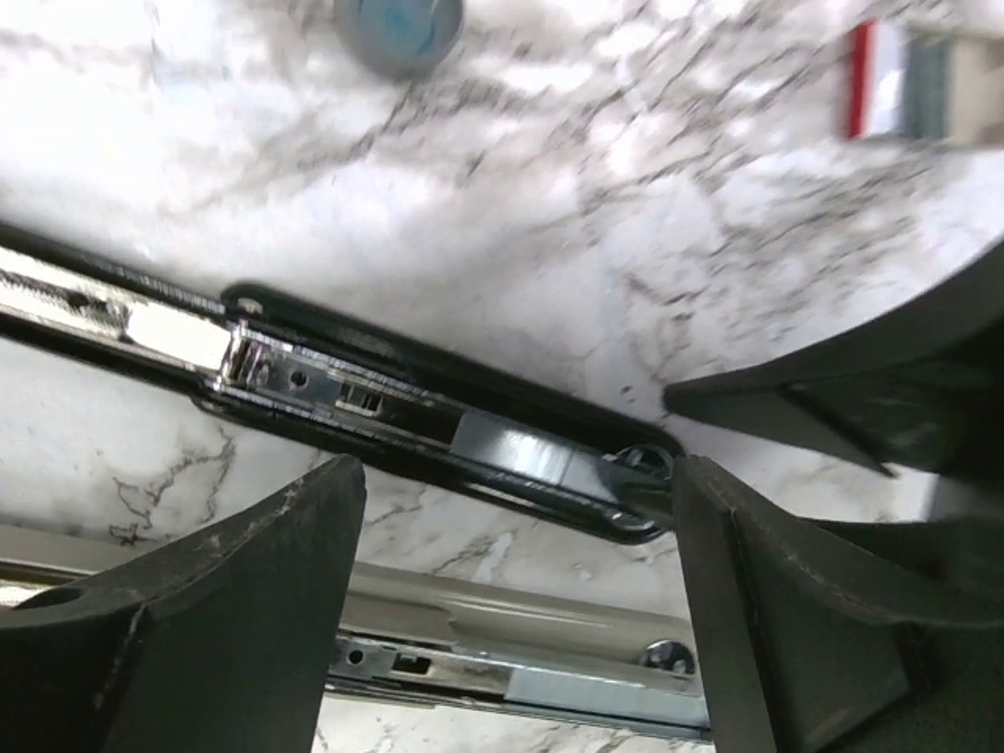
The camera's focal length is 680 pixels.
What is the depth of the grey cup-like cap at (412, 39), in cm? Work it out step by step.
Real size ≈ 3.0 cm
Edges: (342, 39), (457, 39)
Apparent size = 457 - 342 = 115 px
Distance = focal length · real size / apparent size = 680 · 3.0 / 115 = 17.7 cm
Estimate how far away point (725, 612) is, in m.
0.109
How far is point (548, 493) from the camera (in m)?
0.198
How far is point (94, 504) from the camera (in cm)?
17.7
